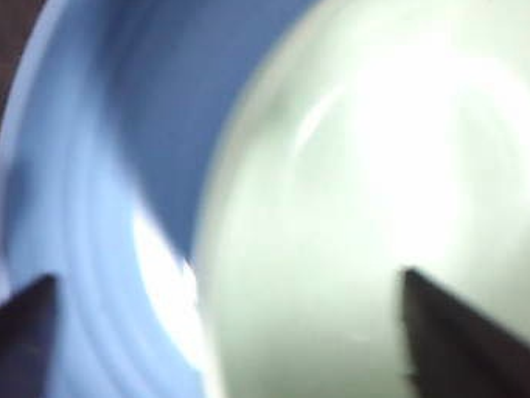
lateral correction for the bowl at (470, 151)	right: 6.0 centimetres
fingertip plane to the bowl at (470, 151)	6.2 centimetres
